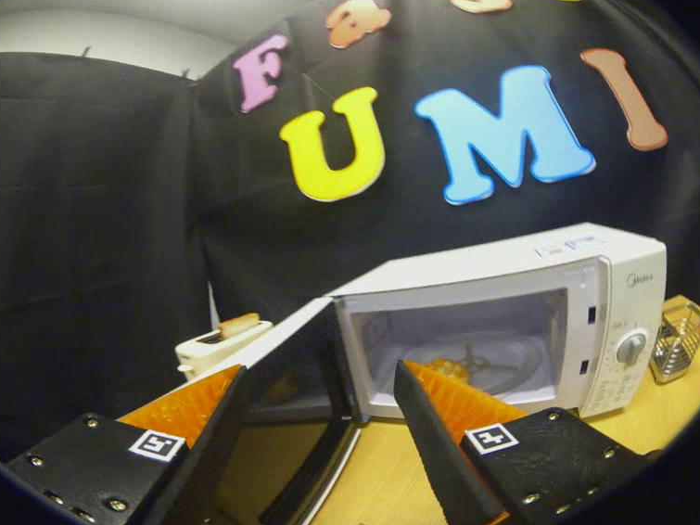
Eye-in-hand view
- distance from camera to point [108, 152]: 678 mm
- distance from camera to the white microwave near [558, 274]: 241 mm
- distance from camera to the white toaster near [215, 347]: 461 mm
